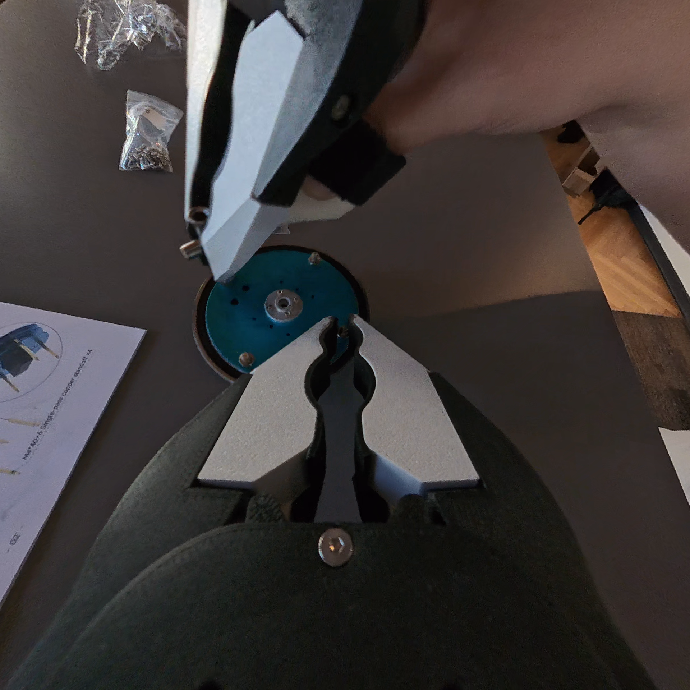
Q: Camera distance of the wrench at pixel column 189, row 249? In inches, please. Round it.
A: Estimated at 5 inches.
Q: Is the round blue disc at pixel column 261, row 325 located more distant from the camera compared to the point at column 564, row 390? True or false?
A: false
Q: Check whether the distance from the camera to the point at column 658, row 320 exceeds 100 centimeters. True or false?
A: true
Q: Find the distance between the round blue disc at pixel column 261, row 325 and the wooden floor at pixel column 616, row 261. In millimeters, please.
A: Close to 2660 millimeters.
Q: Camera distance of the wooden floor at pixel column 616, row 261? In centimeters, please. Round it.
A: It's 196 centimeters away.
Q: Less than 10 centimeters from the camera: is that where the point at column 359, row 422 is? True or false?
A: true
